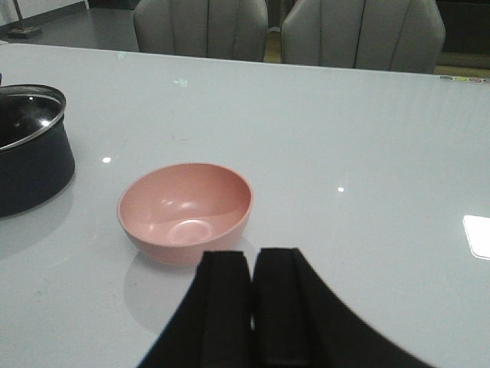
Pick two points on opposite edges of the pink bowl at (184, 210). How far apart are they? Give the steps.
Real size ≈ 13.2 cm
Opposite edges: (130, 237), (248, 184)
Size in the image = √((248 - 130)² + (237 - 184)²) = 129 px
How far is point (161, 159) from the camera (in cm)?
55.6
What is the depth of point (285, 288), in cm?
9.0
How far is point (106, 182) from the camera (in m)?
0.508
